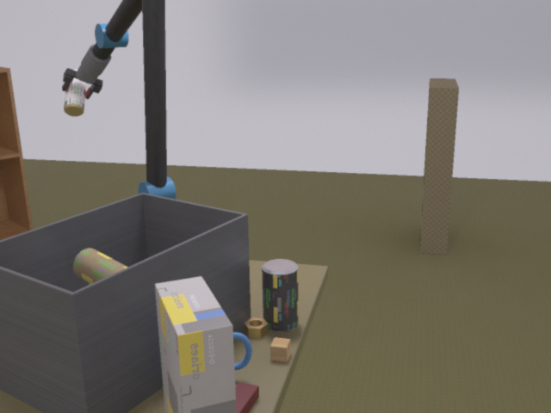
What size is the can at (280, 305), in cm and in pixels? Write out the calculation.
Real size: about 13.3 cm
Endpoints: (280, 259), (280, 332)
Apparent size = 332 - 259 = 73 px
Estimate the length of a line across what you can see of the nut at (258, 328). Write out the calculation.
Real size: about 4.1 cm
Endpoints: (244, 328), (267, 328)
Apparent size = 267 - 244 = 23 px
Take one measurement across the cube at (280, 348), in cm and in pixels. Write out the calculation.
Real size: about 3.8 cm
Endpoints: (279, 361), (281, 338)
Apparent size = sqrt((281 - 279)^2 + (361 - 338)^2) = 23 px
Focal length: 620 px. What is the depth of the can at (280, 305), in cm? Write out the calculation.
Depth = focal length * real size / apparent size = 620 * 13.3 / 73 = 113.0 cm
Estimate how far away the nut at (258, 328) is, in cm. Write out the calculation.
Depth = focal length * real size / apparent size = 620 * 4.1 / 23 = 110.5 cm
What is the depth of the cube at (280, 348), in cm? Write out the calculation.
Depth = focal length * real size / apparent size = 620 * 3.8 / 23 = 102.4 cm
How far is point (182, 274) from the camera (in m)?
0.966
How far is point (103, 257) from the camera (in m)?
1.023
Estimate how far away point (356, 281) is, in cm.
333.0
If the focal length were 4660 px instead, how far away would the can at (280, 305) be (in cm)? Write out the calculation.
Depth = focal length * real size / apparent size = 4660 * 13.3 / 73 = 849.0 cm
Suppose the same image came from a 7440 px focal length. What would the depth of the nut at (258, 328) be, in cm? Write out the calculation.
Depth = focal length * real size / apparent size = 7440 * 4.1 / 23 = 1326.3 cm
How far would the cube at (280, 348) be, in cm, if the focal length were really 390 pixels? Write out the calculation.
Depth = focal length * real size / apparent size = 390 * 3.8 / 23 = 64.4 cm
